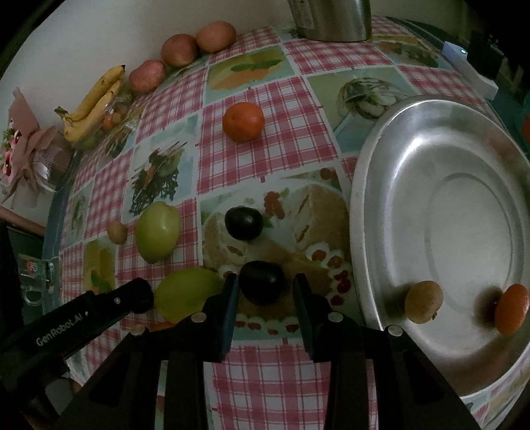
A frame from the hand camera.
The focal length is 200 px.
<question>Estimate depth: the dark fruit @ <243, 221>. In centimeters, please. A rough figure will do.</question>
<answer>about 13 centimeters</answer>
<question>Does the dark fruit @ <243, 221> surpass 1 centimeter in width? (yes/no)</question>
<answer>yes</answer>
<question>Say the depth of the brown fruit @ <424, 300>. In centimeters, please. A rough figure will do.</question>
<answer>about 8 centimeters</answer>
